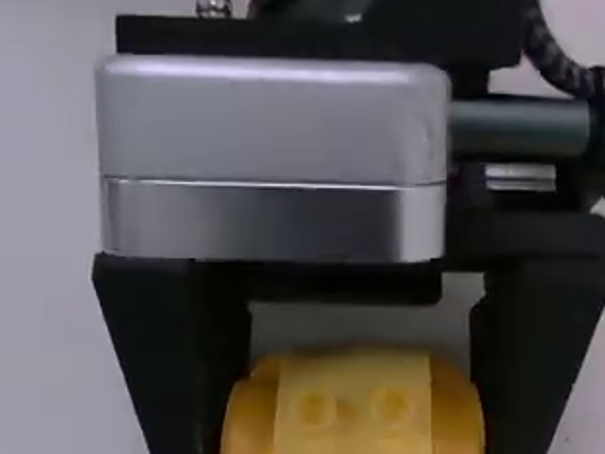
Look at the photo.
- dist the yellow car at (355, 445) to point (551, 372)?
- My estimate is 41 mm.
- dist point (63, 447) to point (130, 267)?
- My estimate is 77 mm.
- dist point (49, 294) to point (220, 159)?
- My estimate is 154 mm.
- dist point (365, 272) to point (120, 231)?
- My estimate is 95 mm.
- Does the camera see point (120, 231) from a shorter distance than the yellow car at (355, 445)? (yes/no)
- Yes
